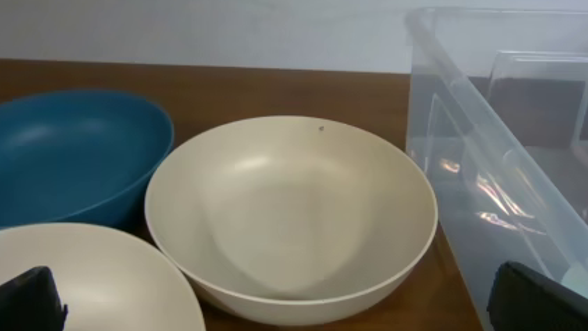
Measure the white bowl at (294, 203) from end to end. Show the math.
Actual size ≈ 18.8 cm
Edge pixels: (148, 221), (437, 221)
Apparent size = 437 − 148 = 289 px
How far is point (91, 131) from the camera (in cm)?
45.5
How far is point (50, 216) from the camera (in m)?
0.363
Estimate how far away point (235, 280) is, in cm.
30.9
